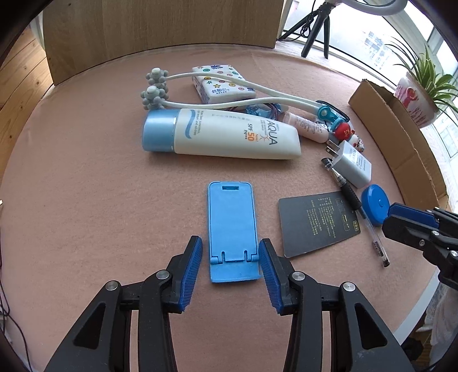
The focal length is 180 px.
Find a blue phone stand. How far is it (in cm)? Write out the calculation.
Location: (232, 232)
Edge pixels: (208, 232), (256, 229)
Size in pixels = √((256 - 208)² + (232 - 229)²) = 48 px
Physical size ≈ 3.6 cm
Depth = focal length · physical size / size in pixels = 180 · 3.6 / 48 = 13.5 cm
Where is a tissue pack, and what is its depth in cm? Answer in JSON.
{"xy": [223, 83], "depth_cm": 16.2}
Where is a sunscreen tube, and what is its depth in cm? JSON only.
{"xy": [223, 134], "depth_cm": 13.7}
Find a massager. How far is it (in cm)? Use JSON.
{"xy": [156, 89], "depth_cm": 12.9}
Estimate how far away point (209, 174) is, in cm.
14.9
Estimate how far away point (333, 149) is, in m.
0.174
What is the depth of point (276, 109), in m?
0.172
